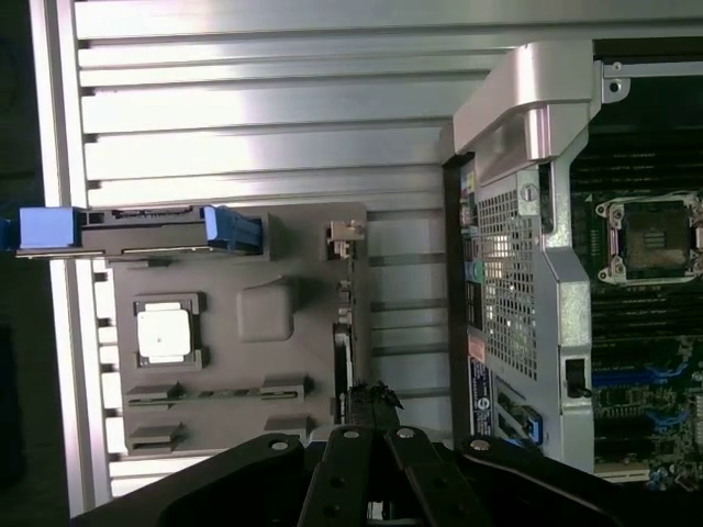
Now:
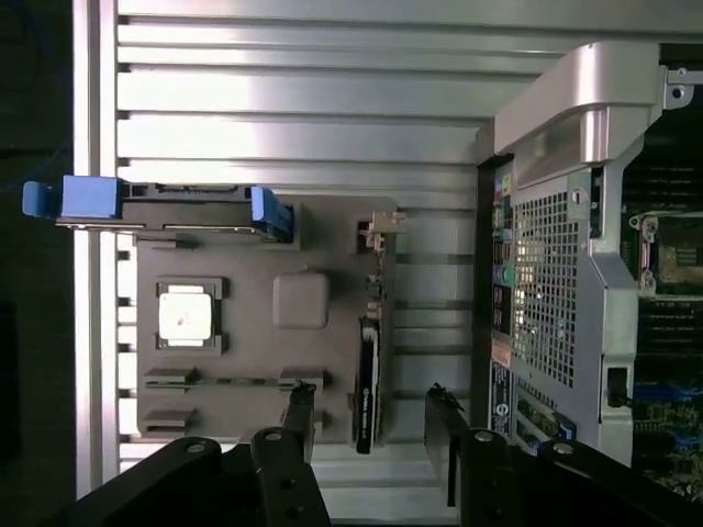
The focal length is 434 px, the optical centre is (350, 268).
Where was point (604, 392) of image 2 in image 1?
[563, 384]
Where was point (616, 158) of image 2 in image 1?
[560, 154]
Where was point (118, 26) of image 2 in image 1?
[78, 51]
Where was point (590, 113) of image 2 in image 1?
[532, 111]
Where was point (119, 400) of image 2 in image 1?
[106, 419]
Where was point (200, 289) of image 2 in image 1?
[177, 305]
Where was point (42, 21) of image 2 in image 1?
[16, 44]
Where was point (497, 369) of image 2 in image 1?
[475, 364]
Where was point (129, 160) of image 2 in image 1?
[99, 182]
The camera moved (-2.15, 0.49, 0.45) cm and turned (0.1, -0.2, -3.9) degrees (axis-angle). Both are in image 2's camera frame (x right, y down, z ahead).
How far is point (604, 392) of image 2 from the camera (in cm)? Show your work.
In image 1: (563, 384)
Lens distortion: small
Corrected for the turn = (563, 384) rotated by (-0.1, 0.2, 3.9) degrees = (557, 399)
Shift in x = 557 - 604 = -47 px
Pixels from centre = 557 - 350 = 207 px
Depth = (focal length * move right - pixels from centre * move ahead) / shift = (434 * (-2.15) - 207 * 0.45) / (-47) = (-933.1 - 93.15) / (-47) = -1026.25 / (-47) = 21.8 cm
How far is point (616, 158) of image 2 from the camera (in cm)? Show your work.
In image 1: (560, 154)
Lens distortion: small
Corrected for the turn = (560, 154) rotated by (-0.1, 0.2, 3.9) degrees = (569, 169)
Shift in x = 569 - 616 = -47 px
Pixels from centre = 569 - 350 = 219 px
Depth = (focal length * move right - pixels from centre * move ahead) / shift = (434 * (-2.15) - 219 * 0.45) / (-47) = (-933.1 - 98.55) / (-47) = -1031.65 / (-47) = 22.0 cm
